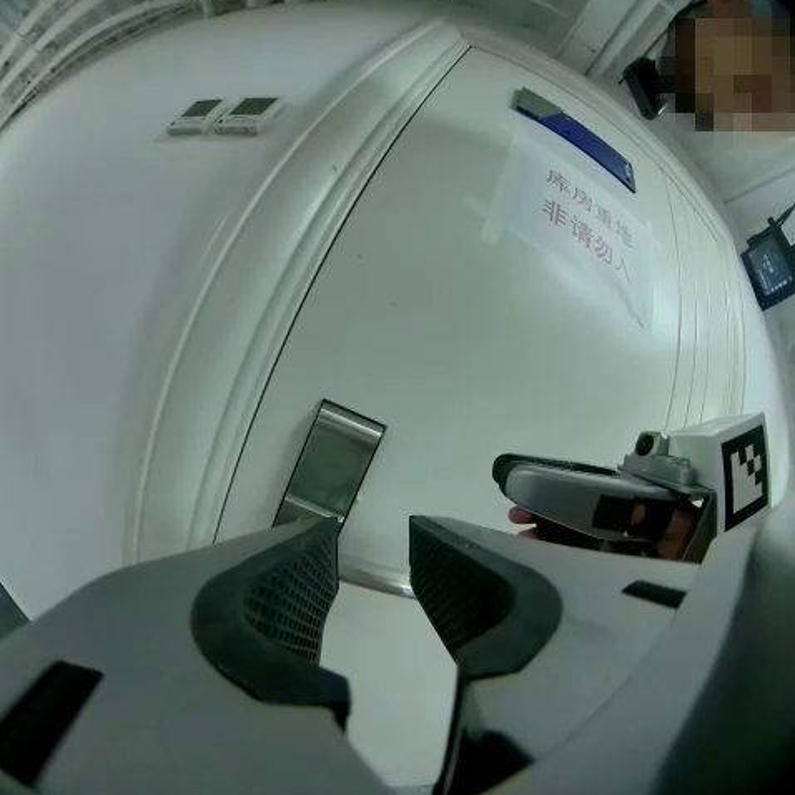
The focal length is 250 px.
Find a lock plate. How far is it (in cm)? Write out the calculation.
Position in the image: (328, 463)
Opposite edges: (298, 461), (360, 485)
Apparent size = sqrt((360 - 298)**2 + (485 - 461)**2) = 66 px
Actual size ~ 6.7 cm
Distance = focal length * actual size / apparent size = 250 * 6.7 / 66 = 25.4 cm
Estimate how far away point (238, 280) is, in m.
0.224
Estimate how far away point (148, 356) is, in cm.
22.3
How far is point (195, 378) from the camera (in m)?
0.225
